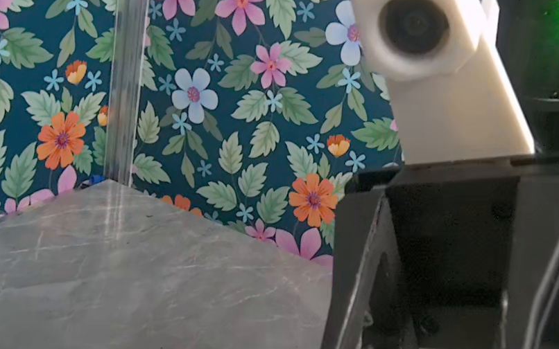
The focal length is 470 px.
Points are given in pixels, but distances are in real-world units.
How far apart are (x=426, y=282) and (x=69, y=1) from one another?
2.372 ft

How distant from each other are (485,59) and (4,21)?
688mm

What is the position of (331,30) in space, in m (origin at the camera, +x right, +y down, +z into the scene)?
(0.083, -0.208, 0.710)

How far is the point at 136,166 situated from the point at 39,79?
0.231 m

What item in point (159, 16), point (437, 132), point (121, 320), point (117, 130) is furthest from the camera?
point (117, 130)

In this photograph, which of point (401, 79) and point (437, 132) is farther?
point (437, 132)

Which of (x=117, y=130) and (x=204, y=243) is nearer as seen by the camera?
(x=204, y=243)

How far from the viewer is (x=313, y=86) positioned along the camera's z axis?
746 millimetres

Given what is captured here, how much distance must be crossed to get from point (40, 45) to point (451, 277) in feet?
2.330

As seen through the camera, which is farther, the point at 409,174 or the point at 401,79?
the point at 409,174

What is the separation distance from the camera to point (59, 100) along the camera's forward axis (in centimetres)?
78.6

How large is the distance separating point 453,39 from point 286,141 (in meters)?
0.662

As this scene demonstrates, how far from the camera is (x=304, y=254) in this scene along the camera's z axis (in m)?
0.831

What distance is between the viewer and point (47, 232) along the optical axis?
71.3 centimetres

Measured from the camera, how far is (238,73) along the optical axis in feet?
2.611

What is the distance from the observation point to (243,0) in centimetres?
75.8

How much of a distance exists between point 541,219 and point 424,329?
0.074m

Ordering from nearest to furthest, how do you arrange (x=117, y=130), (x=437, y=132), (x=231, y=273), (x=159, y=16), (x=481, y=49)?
(x=481, y=49)
(x=437, y=132)
(x=231, y=273)
(x=159, y=16)
(x=117, y=130)

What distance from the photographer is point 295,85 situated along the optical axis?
2.489 ft

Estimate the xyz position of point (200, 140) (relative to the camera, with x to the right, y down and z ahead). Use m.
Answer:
(-0.129, -0.057, 0.859)

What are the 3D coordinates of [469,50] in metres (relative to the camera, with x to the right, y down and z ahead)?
(0.056, -0.035, 0.129)

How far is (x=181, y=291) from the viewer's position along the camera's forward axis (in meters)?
0.640

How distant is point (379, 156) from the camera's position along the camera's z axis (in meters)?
0.728
